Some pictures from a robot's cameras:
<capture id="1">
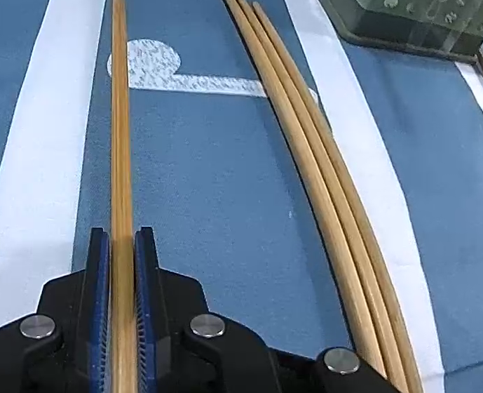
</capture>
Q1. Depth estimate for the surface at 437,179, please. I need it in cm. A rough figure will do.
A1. Approximately 20 cm

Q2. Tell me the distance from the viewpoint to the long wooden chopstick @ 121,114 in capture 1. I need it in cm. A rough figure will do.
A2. Approximately 15 cm

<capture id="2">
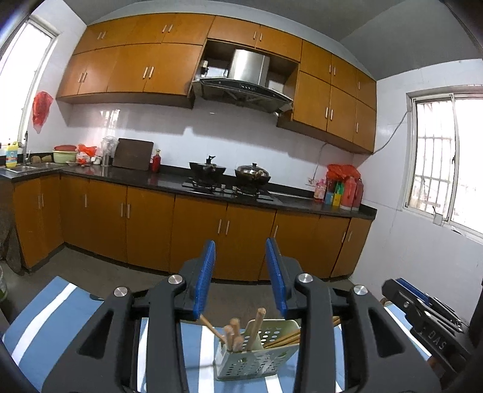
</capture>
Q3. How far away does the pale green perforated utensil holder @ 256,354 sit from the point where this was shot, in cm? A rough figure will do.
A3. Approximately 21 cm

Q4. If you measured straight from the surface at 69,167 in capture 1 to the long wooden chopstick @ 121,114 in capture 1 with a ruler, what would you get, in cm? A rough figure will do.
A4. Approximately 3 cm

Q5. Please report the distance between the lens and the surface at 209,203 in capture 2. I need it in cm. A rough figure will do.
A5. Approximately 133 cm

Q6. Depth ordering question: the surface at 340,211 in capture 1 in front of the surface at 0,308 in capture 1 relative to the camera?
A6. No

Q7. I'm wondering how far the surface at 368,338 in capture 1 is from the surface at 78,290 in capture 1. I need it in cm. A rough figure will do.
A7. Approximately 10 cm

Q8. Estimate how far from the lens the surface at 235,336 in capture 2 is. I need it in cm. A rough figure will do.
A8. Approximately 14 cm

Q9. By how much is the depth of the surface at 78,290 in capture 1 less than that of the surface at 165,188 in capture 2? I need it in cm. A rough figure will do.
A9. 117 cm

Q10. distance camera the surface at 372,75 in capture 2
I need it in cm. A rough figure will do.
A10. Approximately 155 cm

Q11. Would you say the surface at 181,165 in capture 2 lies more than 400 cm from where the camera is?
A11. No

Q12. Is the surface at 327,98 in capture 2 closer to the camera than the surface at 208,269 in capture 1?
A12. No

